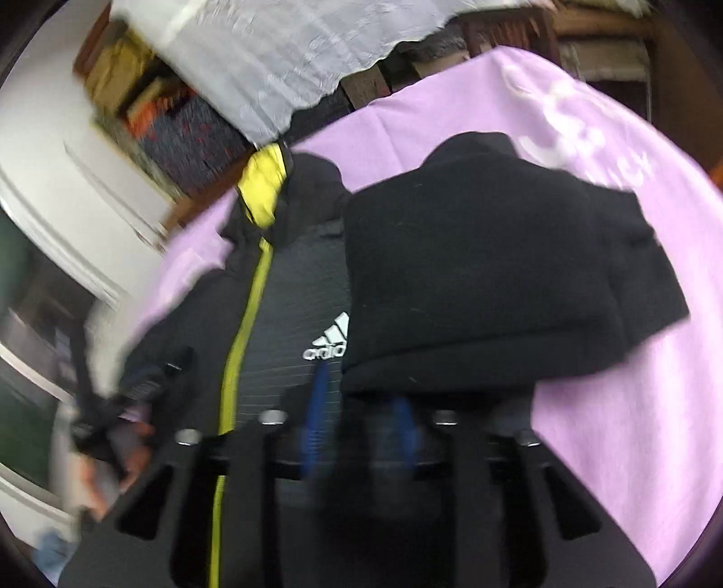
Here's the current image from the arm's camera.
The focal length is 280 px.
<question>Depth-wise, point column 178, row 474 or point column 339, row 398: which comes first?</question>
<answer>Point column 178, row 474</answer>
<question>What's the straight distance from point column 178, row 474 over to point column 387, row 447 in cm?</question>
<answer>9.5 centimeters</answer>
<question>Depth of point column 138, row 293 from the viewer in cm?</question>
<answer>102.6 centimeters</answer>
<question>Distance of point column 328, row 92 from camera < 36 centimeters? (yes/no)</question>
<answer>No</answer>
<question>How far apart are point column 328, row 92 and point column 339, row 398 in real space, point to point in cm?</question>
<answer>98.7 centimeters</answer>
